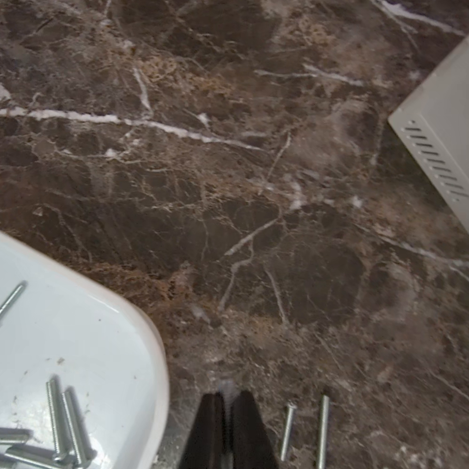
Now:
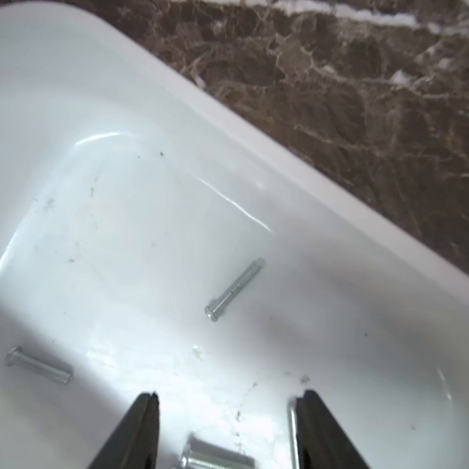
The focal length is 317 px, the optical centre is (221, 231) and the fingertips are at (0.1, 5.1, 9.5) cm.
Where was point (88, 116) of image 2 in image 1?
out of view
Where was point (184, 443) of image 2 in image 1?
out of view
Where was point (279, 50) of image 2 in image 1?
[34, 142]
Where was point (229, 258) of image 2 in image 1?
[1, 285]
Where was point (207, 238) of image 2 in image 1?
out of view
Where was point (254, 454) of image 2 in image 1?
[29, 425]
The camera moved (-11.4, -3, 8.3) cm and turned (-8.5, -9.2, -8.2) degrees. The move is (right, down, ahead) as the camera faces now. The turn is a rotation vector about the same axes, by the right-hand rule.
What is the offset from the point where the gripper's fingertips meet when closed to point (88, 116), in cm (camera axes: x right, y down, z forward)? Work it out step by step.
Match in image 1: out of view, so can't triangulate
Depth by eye ≈ 15.2 cm
Right of the camera ≈ -6.4 cm
Down from the camera ≈ -5.1 cm
Offset = (right, down, depth) - fingertips = (-6.4, -5.1, 15.2) - (0.1, 5.1, 9.5) = (-6.5, -10.2, 5.7) cm
If I closed now, would that point be between the fingertips? no
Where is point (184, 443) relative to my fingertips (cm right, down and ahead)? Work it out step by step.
Match in image 1: out of view, so can't triangulate
Depth by eye ≈ 14.9 cm
Right of the camera ≈ -1.8 cm
Down from the camera ≈ 9.3 cm
Offset = (right, down, depth) - fingertips = (-1.8, 9.3, 14.9) - (0.1, 5.1, 9.5) = (-1.9, 4.2, 5.4) cm
If I closed now, would that point be between the fingertips? no
